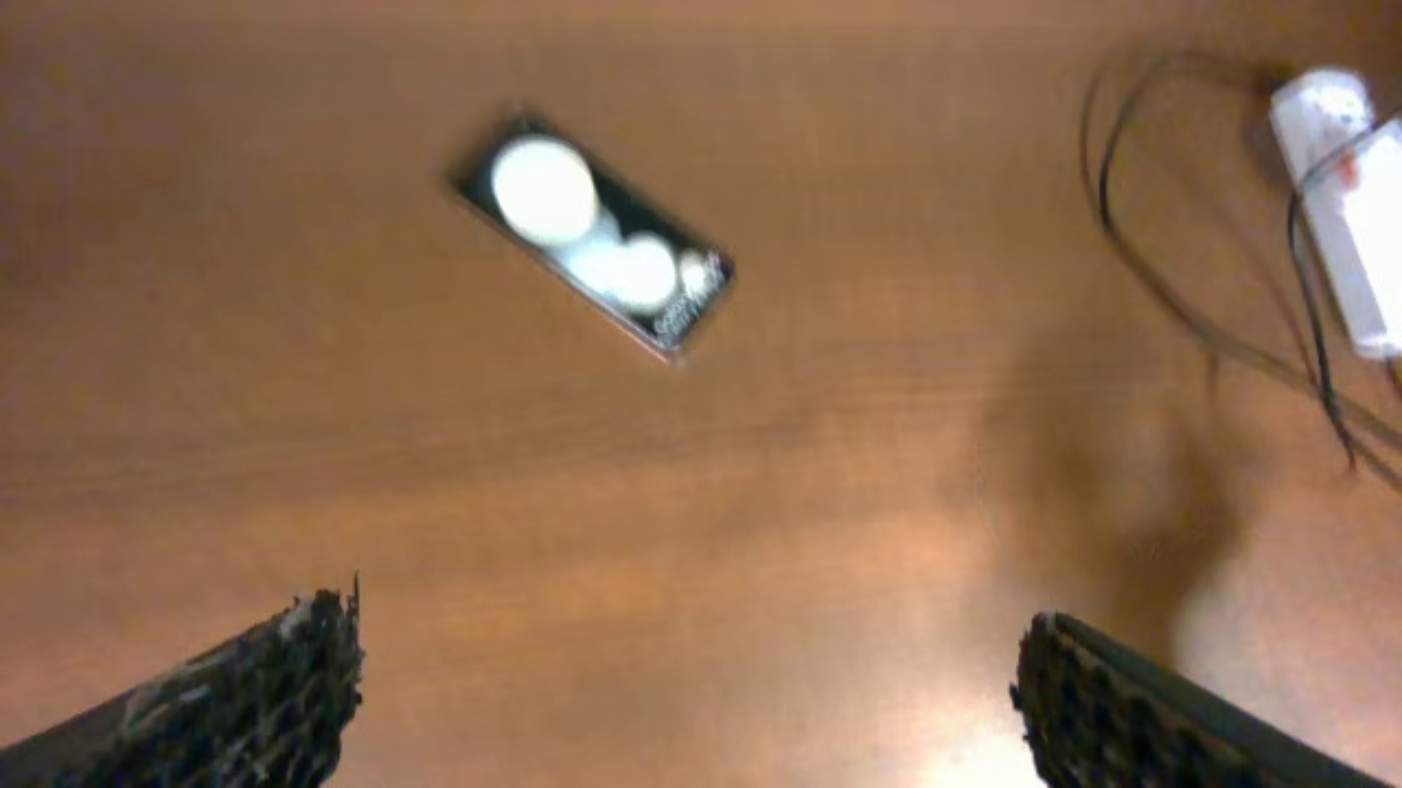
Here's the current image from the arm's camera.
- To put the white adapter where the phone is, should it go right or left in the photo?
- Left.
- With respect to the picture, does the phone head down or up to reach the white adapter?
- Up.
